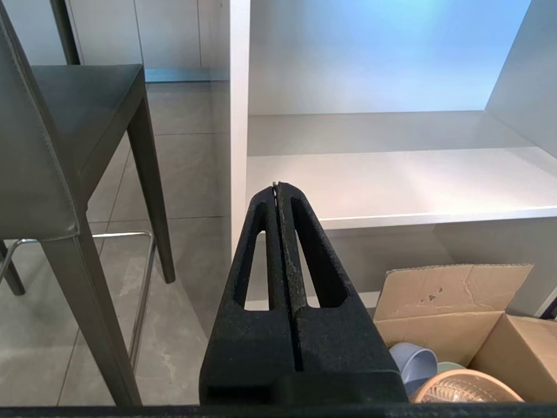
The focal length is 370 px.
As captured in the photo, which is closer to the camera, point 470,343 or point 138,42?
point 470,343

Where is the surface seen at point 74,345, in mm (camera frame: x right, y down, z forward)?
(-471, 315, 825)

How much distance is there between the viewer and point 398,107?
2.626 feet

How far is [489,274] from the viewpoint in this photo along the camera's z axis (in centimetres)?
63.6

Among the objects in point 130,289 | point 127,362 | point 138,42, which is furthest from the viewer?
point 138,42

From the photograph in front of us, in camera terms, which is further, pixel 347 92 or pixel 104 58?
pixel 104 58

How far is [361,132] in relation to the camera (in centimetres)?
71.8

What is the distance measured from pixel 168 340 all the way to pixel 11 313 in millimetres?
409

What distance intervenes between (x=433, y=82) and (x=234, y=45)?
0.57 meters

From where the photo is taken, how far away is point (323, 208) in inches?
20.56

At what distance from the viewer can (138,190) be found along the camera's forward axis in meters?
1.32

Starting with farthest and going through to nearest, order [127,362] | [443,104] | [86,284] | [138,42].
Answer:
[138,42] > [443,104] > [127,362] > [86,284]

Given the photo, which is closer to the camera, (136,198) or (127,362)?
(127,362)

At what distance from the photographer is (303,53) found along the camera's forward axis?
699 mm

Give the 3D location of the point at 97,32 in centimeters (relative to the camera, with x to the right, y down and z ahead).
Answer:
(-95.7, -93.4, 190.1)

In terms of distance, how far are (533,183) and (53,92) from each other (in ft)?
2.45

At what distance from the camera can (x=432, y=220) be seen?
538 mm

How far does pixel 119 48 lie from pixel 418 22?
5.831ft

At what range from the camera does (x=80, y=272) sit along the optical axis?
385 millimetres

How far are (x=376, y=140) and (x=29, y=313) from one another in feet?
2.96

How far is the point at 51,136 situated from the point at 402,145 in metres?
0.57

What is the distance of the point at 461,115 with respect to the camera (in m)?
0.81

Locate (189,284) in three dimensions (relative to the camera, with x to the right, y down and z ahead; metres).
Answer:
(-0.241, 0.202, 0.994)
